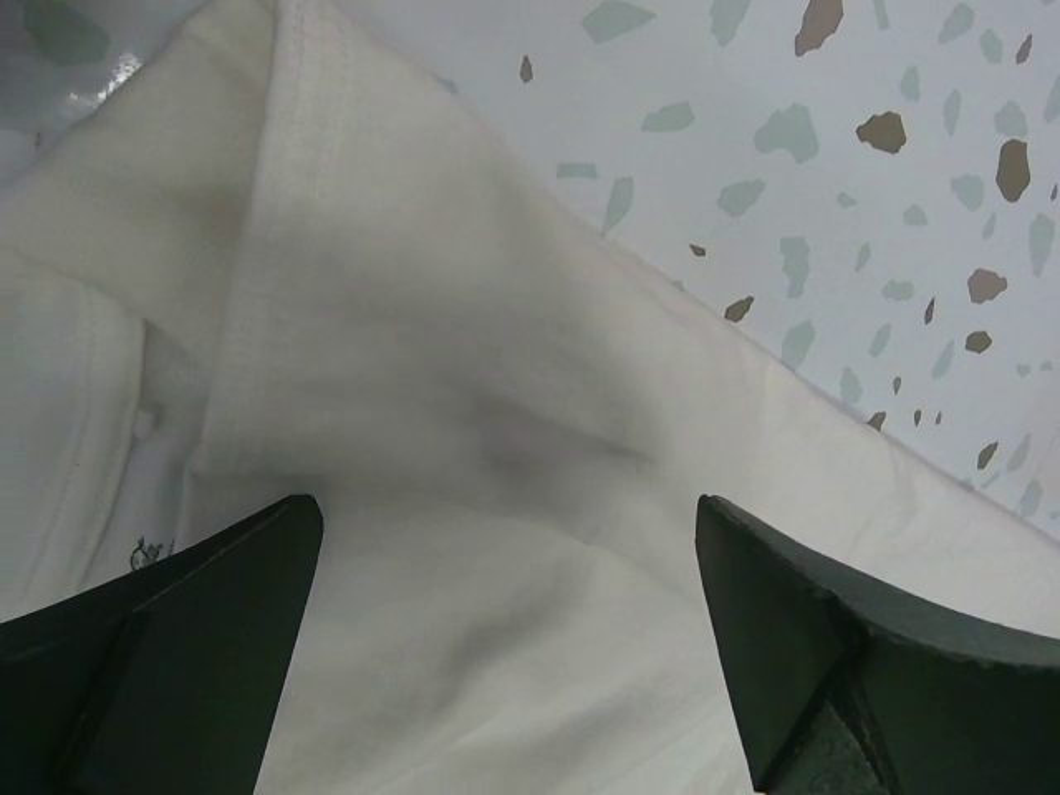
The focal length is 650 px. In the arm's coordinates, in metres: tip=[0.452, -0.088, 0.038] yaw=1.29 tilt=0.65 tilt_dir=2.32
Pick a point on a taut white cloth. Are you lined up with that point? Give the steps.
Taut white cloth: pixel (505, 409)
Going straight down, the gripper lands at: (479, 476)
Gap right in the image: about 0.006 m
Gap up in the image: about 0.017 m
Image right, in the arm's axes = (cos(yaw), sin(yaw)) = (cos(1.29), sin(1.29)) = (0.277, 0.961)
Image up, in the arm's axes = (-sin(yaw), cos(yaw)) = (-0.961, 0.277)
Move = gap right * image right + gap up * image up = 0.006 * (0.277, 0.961) + 0.017 * (-0.961, 0.277) = (-0.015, 0.010) m
Goal = tip + move = (0.452, -0.088) + (-0.015, 0.010) = (0.437, -0.078) m
Distance to move = sqrt((-0.015)^2 + 0.010^2) = 0.018 m
Lined up (within 0.02 m)? 0.018 < 0.02, so yes
